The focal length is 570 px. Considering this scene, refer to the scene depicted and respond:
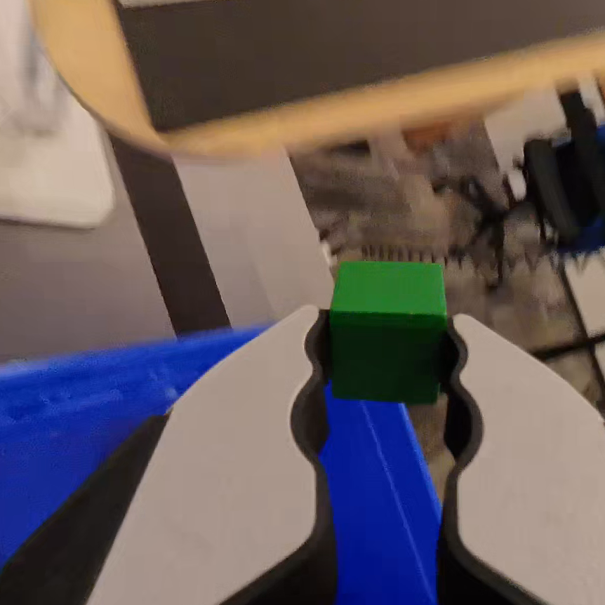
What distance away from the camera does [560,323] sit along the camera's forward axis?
384.4 centimetres

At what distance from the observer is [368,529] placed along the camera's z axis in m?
0.363

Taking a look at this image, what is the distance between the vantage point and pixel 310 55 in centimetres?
19.0

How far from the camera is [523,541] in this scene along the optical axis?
0.221ft

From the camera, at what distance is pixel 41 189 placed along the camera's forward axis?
0.346m

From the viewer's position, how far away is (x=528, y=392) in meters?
0.094

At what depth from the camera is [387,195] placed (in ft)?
8.154

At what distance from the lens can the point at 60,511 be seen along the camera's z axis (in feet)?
0.266
